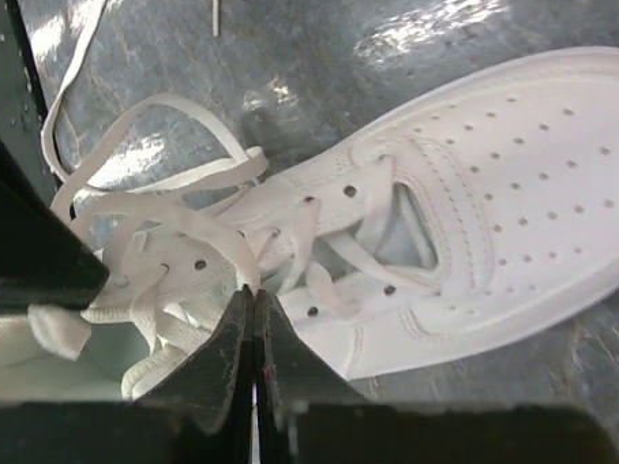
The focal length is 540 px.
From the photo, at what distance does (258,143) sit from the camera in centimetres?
26.3

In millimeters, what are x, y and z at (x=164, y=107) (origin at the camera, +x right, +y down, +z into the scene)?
(-79, -68, 283)

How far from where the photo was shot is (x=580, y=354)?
218 millimetres

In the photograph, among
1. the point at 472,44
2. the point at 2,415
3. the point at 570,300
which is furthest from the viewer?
the point at 472,44

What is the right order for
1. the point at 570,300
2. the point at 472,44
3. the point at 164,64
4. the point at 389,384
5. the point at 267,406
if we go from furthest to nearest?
the point at 164,64 → the point at 389,384 → the point at 472,44 → the point at 570,300 → the point at 267,406

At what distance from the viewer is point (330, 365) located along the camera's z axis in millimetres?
197

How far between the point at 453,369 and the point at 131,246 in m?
0.149

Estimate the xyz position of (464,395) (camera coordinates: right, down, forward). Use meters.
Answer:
(0.067, 0.071, 0.238)

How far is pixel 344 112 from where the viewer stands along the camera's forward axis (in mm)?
243

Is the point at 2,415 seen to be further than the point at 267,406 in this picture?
No

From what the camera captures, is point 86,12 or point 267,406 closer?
point 267,406

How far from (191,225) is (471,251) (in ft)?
0.283

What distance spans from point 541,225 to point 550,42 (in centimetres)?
8.5

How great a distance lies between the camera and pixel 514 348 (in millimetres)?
228

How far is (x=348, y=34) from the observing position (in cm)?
23.7

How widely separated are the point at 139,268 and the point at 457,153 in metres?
0.104

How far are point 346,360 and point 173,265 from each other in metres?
0.074

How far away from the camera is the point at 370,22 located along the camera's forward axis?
0.764 ft

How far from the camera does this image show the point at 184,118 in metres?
0.279

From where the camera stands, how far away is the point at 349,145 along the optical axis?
7.36 inches

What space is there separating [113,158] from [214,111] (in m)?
0.076

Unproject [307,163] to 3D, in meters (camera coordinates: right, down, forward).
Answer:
(-0.001, -0.025, 0.195)

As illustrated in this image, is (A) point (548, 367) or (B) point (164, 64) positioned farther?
(B) point (164, 64)
